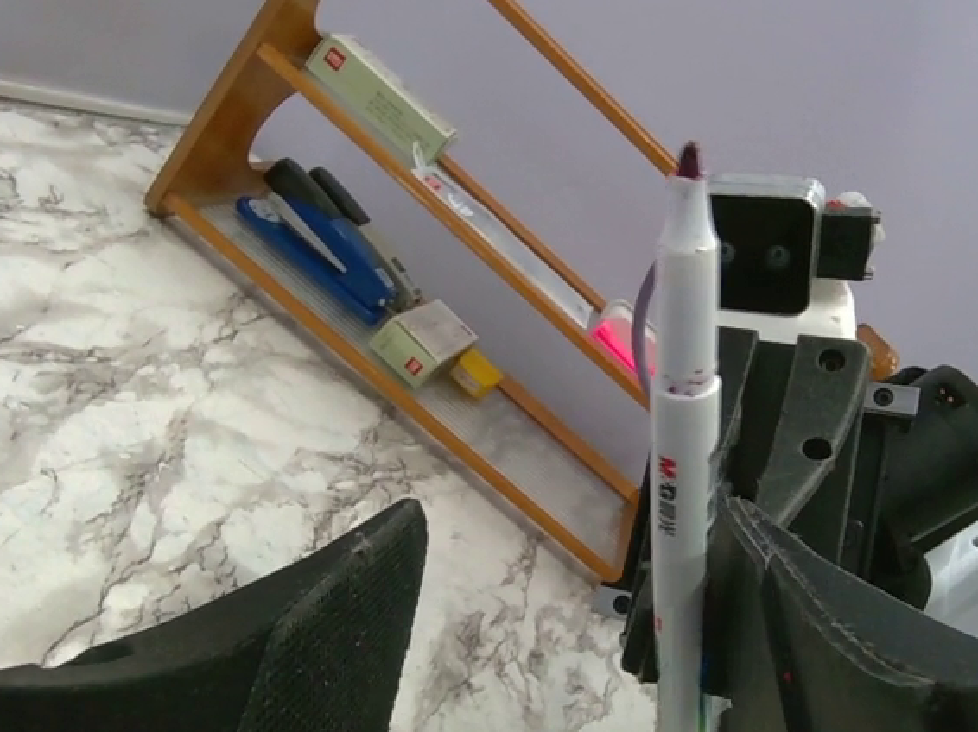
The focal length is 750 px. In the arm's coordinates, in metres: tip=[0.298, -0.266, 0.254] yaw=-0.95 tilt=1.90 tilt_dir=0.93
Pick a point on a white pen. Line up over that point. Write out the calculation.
White pen: pixel (685, 385)
Spot straight below the gripper: below the image
Error right in the image ~ -0.012 m
Error up in the image ~ -0.028 m, ignoring height (the point only appears above the landing spot because of the viewpoint)
Image right, in the arm's axes = (cos(yaw), sin(yaw)) = (cos(-0.95), sin(-0.95)) = (0.582, -0.813)
Image up, in the arm's axes = (-sin(yaw), cos(yaw)) = (0.813, 0.582)
Move = error right * image right + error up * image up = -0.012 * (0.582, -0.813) + (-0.028) * (0.813, 0.582) = (-0.030, -0.007) m
Goal = tip + move = (0.298, -0.266) + (-0.030, -0.007) = (0.268, -0.273) m
Distance to move = sqrt((-0.030)**2 + (-0.007)**2) = 0.031 m
Lined up to begin with (within 0.02 m)? 0.031 >= 0.02, so no
